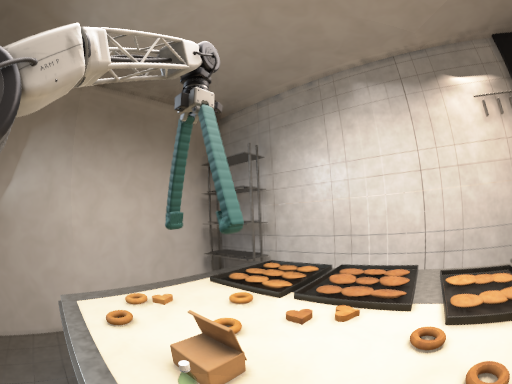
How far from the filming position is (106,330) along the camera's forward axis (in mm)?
828

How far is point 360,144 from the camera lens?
253.6 cm

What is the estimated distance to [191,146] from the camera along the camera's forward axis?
12.184ft

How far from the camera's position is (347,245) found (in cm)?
258.9

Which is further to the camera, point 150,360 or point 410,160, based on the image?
point 410,160

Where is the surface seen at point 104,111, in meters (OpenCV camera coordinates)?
(-2.054, -1.092, 2.602)

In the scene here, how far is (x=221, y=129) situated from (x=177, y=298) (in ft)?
10.955

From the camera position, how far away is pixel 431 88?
1.936 m

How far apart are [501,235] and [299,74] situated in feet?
10.131

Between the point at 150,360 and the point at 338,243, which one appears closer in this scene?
the point at 150,360

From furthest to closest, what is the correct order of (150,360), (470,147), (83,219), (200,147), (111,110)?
(200,147) → (111,110) → (83,219) → (470,147) → (150,360)

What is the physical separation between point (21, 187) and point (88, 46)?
287.0 cm

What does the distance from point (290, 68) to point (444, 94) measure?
1899mm

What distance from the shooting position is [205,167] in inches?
153.63

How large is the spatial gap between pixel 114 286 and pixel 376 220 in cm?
331.3

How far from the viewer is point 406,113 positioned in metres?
2.159

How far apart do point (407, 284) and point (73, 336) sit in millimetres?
1950

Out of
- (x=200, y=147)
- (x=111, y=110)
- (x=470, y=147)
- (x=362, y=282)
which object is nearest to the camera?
(x=362, y=282)

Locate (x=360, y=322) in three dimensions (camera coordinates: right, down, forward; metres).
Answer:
(0.494, 0.616, 0.917)

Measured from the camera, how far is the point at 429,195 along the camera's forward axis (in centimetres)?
199.4

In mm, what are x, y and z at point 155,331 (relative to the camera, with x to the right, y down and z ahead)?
(-475, 659, 906)

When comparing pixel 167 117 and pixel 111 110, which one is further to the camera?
pixel 167 117

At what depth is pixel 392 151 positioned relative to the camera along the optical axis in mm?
2281
